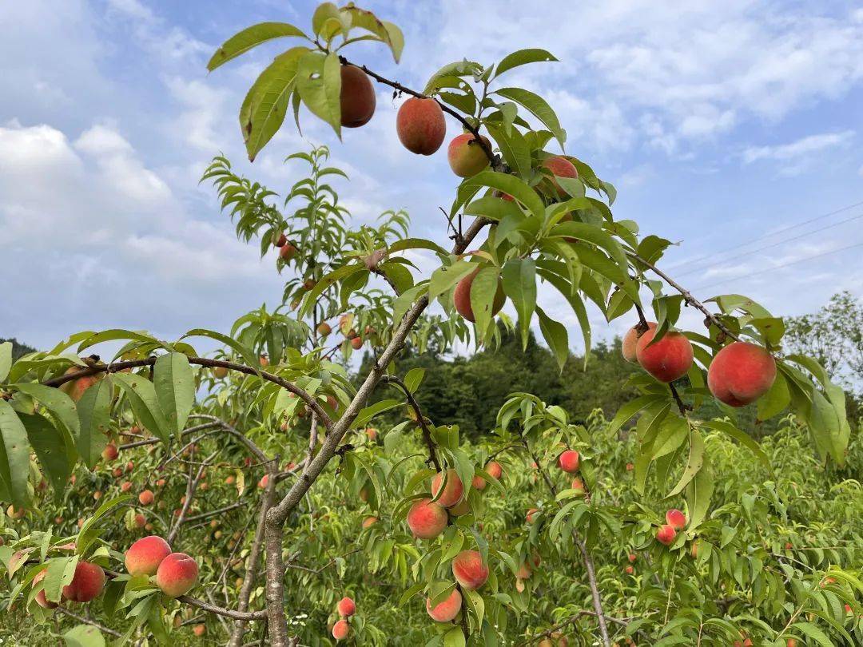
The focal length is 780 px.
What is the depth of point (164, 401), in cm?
74.9
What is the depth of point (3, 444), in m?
0.681
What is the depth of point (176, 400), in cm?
74.9
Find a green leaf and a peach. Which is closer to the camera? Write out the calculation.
Green leaf: pixel (268, 101), depth: about 68.5 cm
Peach: pixel (741, 374), depth: about 76.7 cm
Depths: 68.5 < 76.7
Closer: green leaf
